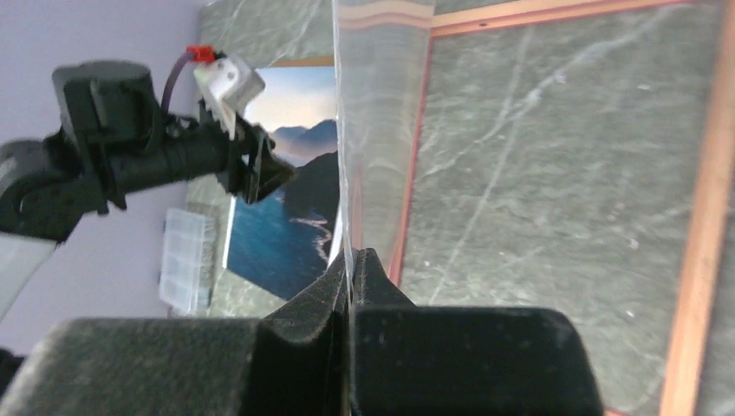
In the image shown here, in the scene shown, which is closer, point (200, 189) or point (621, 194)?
point (621, 194)

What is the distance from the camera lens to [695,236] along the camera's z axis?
0.337 m

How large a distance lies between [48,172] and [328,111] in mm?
374

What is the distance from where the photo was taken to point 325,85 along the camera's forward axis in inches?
23.89

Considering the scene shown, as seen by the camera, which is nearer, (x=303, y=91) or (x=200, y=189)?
(x=303, y=91)

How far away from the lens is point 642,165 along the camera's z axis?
1.189 ft

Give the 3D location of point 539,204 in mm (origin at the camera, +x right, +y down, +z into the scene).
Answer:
(183, -2, 416)

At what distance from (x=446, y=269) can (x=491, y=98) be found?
218 mm

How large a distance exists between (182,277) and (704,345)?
0.818 meters

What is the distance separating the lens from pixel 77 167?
323 mm

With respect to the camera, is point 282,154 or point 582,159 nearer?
point 582,159

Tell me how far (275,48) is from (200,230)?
37.9 cm

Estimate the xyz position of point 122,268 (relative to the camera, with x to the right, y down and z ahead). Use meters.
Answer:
(-0.527, 0.130, 0.781)

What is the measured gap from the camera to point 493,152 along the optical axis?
1.470 ft

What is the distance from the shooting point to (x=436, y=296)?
48.4 cm

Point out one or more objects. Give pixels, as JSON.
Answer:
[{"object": "clear thin sheet", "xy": [382, 104]}]

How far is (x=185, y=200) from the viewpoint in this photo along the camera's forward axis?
2.810 feet

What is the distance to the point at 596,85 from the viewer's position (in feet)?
1.271
